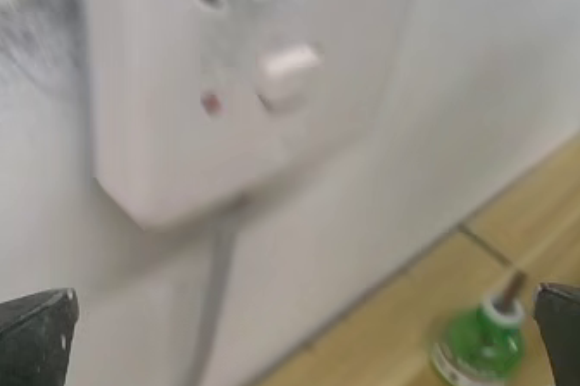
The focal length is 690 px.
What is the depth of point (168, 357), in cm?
27.5
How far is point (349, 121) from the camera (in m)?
0.201
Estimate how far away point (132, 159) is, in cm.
15.3
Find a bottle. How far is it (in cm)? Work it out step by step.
Pixel: (480, 347)
Opposite edges: (449, 382), (522, 309)
Span in the image = √((522 - 449)² + (382 - 309)²) = 103 px
Physical span ≈ 5.6 cm
Depth = focal length · physical span / span in the image = 690 · 5.6 / 103 = 37.5 cm
